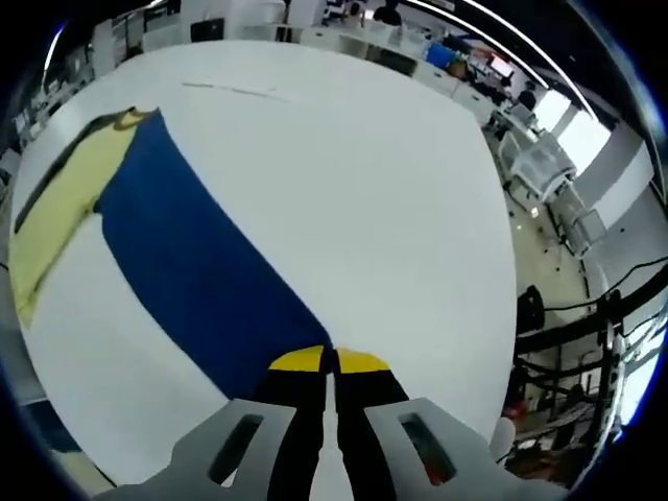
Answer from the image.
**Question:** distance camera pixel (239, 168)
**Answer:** 210 mm

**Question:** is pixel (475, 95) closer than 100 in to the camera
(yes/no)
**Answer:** Yes

